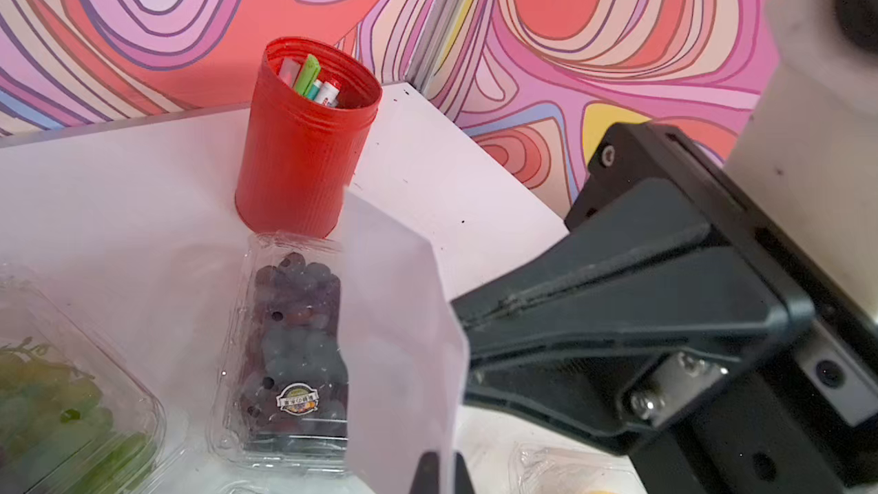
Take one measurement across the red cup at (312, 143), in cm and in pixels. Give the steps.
True size ≈ 9.8 cm
Opposite edges: (249, 125), (358, 157)
Apparent size = √((358 - 249)² + (157 - 125)²) = 114 px
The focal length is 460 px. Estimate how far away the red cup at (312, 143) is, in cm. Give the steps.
Depth = focal length × true size / apparent size = 460 × 9.8 / 114 = 39.5 cm
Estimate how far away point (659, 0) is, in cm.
62.3
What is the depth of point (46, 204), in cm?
38.7
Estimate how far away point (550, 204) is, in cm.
80.5
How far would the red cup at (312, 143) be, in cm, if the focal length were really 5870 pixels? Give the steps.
Depth = focal length × true size / apparent size = 5870 × 9.8 / 114 = 504.6 cm
